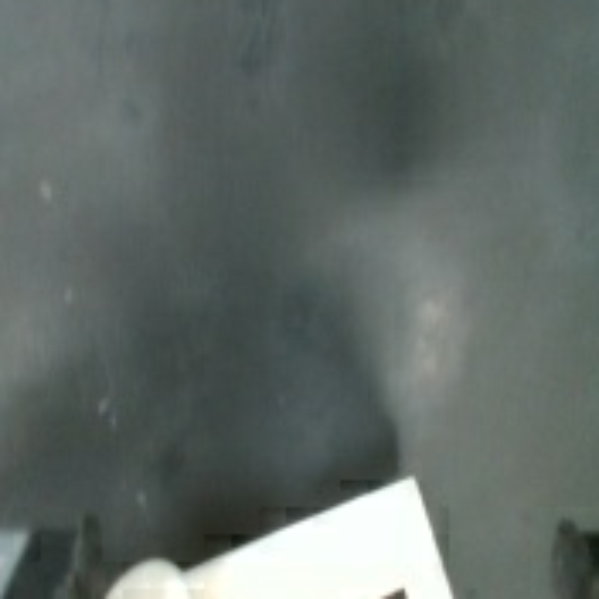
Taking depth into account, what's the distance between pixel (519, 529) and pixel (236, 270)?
8.7 cm
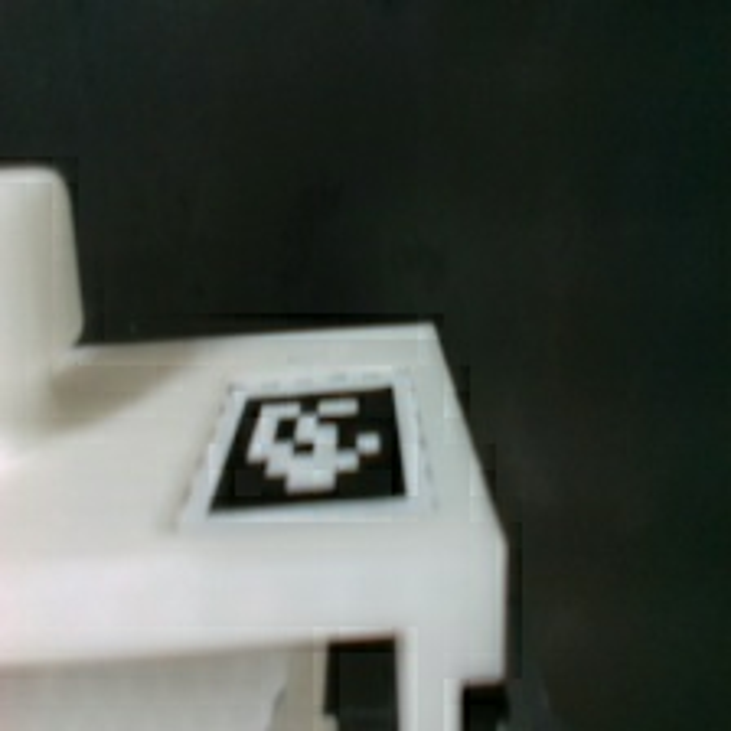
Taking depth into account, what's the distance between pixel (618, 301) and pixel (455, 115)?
5.0 cm
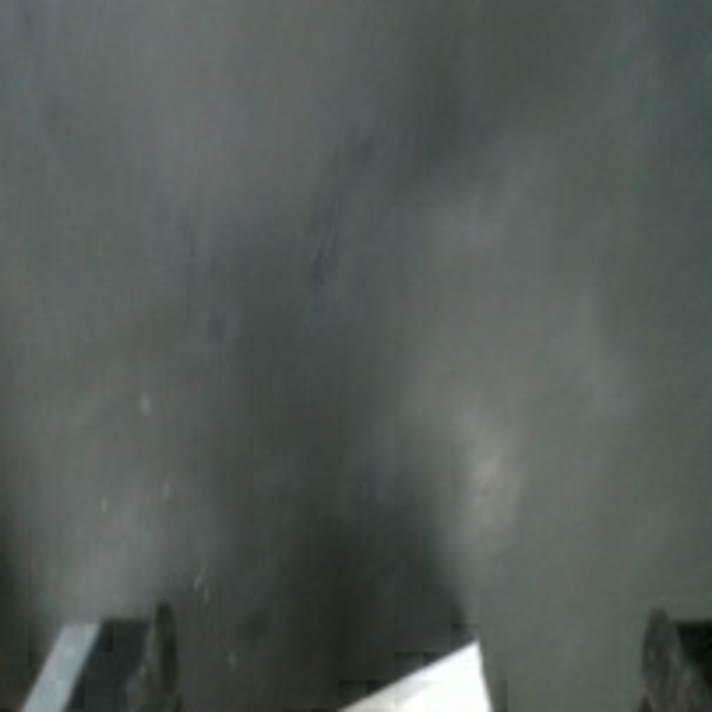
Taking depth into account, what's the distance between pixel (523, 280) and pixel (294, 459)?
5.5 cm
